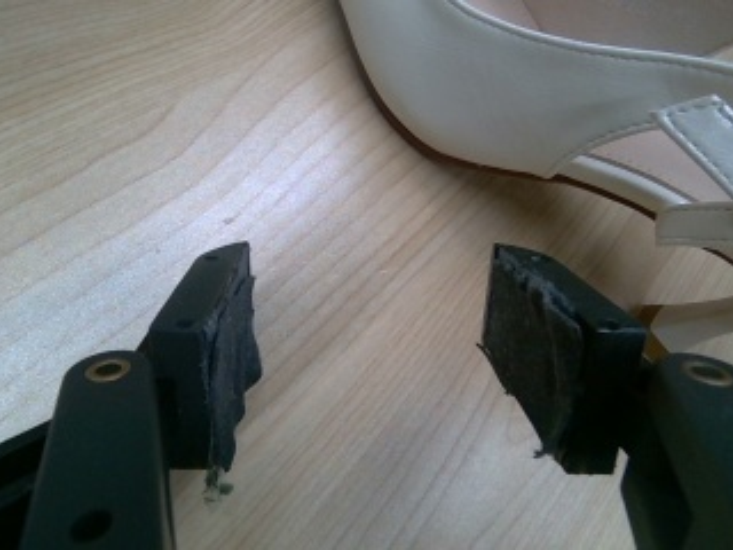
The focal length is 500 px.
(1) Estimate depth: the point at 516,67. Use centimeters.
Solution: 12.3 cm
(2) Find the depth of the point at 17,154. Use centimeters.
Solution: 11.1 cm
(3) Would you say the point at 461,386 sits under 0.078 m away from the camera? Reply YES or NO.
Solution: NO
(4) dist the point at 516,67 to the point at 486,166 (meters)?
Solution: 0.032 m
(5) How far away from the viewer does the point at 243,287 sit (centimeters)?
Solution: 9.3 cm
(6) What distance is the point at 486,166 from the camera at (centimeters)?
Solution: 14.9 cm
